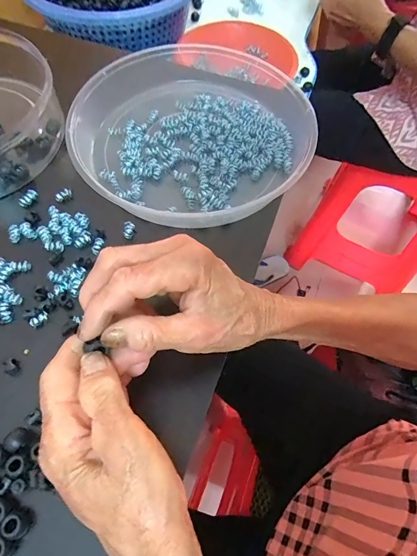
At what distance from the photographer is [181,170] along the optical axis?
35.5 cm

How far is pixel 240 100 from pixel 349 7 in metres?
0.353

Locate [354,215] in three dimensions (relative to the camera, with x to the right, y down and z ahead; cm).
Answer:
(51.3, -22.1, 127.3)

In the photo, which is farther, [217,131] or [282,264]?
[282,264]

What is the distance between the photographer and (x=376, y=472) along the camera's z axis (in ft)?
0.952

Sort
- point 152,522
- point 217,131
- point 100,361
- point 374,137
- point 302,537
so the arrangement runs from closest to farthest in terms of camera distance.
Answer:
point 152,522 < point 100,361 < point 302,537 < point 217,131 < point 374,137

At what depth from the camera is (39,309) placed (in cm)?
28.8

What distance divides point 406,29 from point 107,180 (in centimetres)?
54.1

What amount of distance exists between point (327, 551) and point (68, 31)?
687 mm

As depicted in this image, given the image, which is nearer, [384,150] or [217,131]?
[217,131]

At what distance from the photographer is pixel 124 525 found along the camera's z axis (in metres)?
0.172

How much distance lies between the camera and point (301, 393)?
55.2 centimetres

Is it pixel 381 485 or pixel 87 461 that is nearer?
pixel 87 461

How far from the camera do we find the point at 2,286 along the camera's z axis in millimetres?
296

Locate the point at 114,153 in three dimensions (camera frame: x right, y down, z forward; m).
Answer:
(-0.094, -0.125, 0.365)

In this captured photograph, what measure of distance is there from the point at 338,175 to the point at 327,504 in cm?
71.1

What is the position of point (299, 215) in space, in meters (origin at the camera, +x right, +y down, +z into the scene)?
(0.307, -0.211, 1.227)

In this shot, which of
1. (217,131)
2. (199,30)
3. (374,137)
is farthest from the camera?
(374,137)

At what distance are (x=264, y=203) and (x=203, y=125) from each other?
12.7cm

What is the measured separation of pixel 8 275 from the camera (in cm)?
30.1

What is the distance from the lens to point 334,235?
39.78 inches

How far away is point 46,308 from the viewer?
0.289 metres

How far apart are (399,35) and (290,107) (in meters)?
0.349
